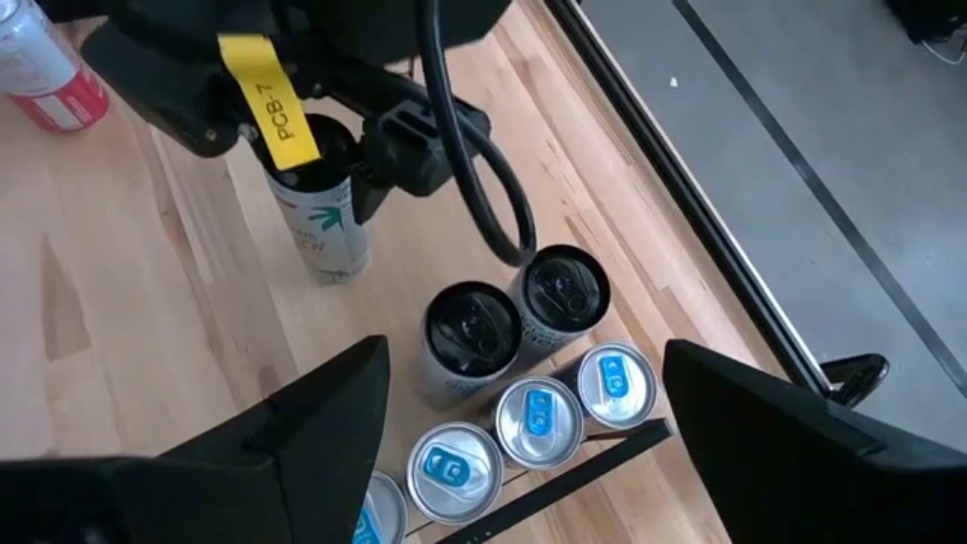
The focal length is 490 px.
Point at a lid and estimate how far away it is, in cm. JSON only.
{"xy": [538, 408], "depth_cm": 28.0}
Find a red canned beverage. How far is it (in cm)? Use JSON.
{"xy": [49, 82], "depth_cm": 41.2}
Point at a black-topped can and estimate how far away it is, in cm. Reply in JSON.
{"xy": [559, 289], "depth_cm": 28.8}
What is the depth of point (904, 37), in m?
2.257
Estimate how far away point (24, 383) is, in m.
0.388
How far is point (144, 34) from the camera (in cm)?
16.7
